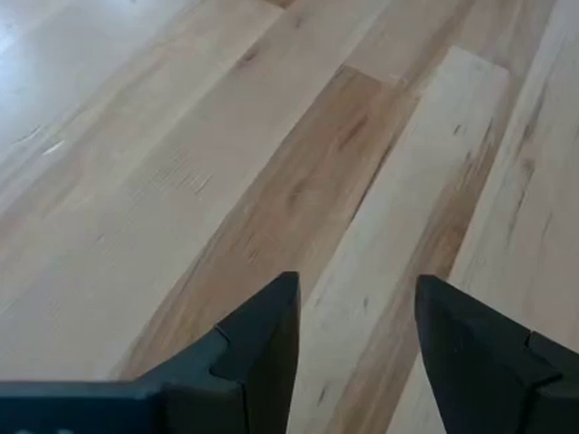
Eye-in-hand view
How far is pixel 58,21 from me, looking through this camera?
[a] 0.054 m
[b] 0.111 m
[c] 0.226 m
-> c
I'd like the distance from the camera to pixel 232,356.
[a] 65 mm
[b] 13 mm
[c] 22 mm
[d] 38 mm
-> a
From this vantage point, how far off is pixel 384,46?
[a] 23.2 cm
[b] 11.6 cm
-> a
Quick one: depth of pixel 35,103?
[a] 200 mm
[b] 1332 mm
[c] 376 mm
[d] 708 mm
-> a
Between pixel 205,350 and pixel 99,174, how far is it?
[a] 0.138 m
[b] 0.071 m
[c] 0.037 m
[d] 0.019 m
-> a
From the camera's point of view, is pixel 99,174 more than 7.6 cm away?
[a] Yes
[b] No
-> a
